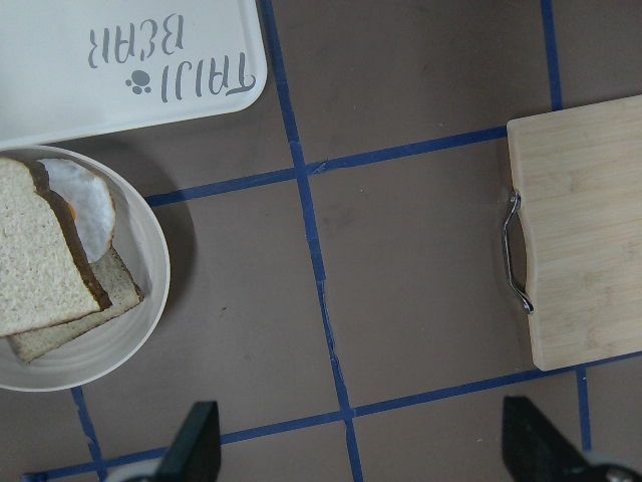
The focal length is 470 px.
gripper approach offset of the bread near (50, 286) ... 0.199 meters
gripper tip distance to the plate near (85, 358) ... 0.338 meters
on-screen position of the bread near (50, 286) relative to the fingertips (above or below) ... above
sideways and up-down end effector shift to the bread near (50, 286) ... 0.222 meters left / 0.001 meters up
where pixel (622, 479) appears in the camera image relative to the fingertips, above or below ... below
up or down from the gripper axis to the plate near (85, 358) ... down
